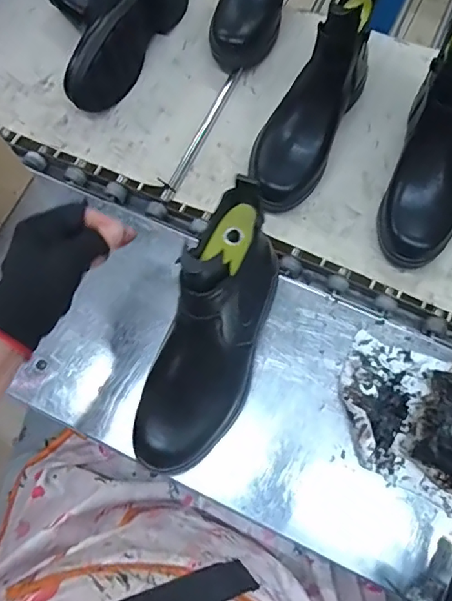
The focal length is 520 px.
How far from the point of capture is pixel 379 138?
2.063 feet

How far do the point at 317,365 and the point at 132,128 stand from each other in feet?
1.244

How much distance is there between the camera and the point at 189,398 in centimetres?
46.8

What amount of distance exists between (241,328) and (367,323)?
0.475 feet

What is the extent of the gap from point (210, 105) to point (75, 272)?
14.15 inches

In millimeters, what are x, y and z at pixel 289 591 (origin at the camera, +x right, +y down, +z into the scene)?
(55, 249, 451)

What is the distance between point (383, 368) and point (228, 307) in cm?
18.5

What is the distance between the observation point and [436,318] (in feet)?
1.820

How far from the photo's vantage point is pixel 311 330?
53.1cm

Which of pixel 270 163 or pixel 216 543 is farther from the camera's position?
pixel 270 163

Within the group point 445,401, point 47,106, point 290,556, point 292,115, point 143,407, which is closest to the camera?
point 445,401

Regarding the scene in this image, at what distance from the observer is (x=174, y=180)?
637mm

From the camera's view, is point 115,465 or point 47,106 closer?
point 115,465

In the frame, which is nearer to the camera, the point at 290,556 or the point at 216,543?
the point at 216,543

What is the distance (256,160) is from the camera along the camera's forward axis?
1.988ft

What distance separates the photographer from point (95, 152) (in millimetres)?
653

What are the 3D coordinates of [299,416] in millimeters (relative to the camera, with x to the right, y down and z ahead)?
(73, 114, 512)

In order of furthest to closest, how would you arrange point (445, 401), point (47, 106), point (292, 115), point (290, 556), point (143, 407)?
point (47, 106) > point (292, 115) > point (290, 556) > point (143, 407) > point (445, 401)

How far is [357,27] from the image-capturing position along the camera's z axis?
505 millimetres

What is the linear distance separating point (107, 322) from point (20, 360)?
167 mm

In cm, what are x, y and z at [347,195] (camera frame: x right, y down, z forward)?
(14.7, -12.7, 60.9)

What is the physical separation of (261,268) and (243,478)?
0.722 feet

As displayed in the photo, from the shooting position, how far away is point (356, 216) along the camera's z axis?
600 mm
